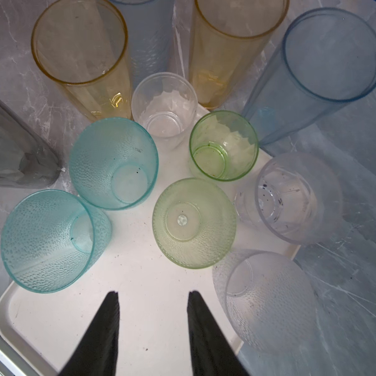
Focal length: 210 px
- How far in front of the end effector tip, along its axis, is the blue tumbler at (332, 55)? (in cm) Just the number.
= 16.5
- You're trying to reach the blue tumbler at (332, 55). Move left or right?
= right
